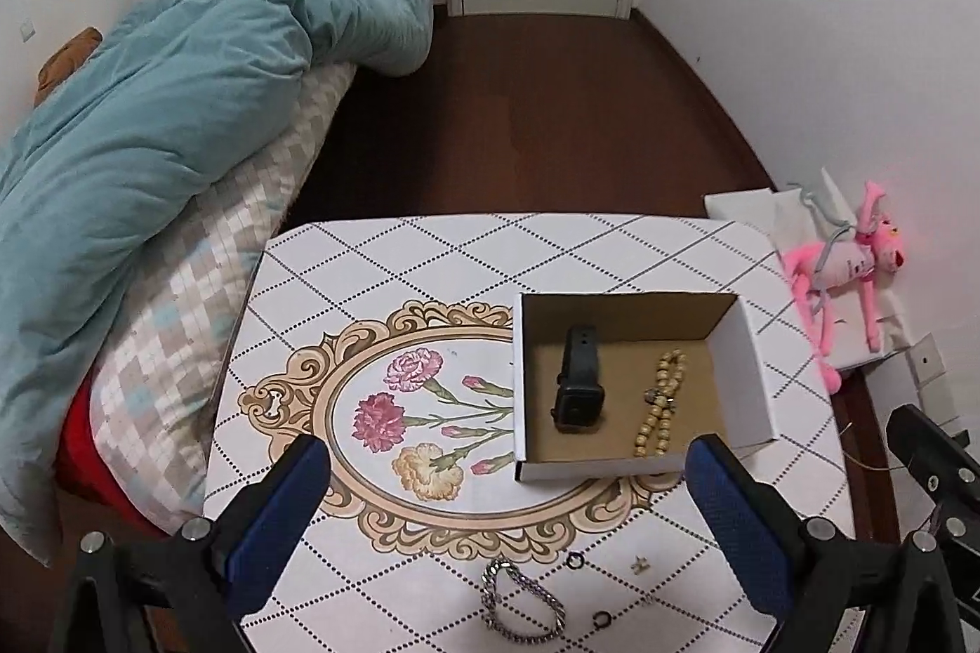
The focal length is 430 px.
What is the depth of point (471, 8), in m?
1.767
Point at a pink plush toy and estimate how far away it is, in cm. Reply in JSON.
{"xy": [816, 269], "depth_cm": 66.3}
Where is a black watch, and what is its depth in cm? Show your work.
Location: (578, 409)
Endpoints: (573, 430), (592, 326)
Apparent size = √((592 − 573)² + (430 − 326)²) = 106 px
Actual size ≈ 7.7 cm
Distance = focal length × actual size / apparent size = 430 × 7.7 / 106 = 31.2 cm
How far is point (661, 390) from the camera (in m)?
0.323
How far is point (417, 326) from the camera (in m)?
0.368
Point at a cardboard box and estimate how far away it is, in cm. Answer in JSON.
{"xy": [722, 396], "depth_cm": 32.3}
